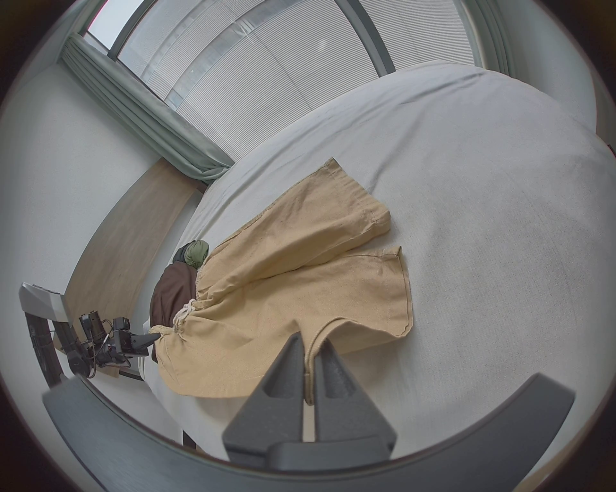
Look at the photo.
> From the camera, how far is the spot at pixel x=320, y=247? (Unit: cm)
22.5
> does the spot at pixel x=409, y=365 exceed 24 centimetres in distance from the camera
no
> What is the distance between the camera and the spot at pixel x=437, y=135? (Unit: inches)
9.0
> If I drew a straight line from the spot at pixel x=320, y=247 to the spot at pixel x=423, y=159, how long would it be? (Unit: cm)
22.7
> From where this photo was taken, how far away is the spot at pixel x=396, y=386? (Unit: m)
0.114
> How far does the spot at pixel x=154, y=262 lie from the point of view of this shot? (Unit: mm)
790
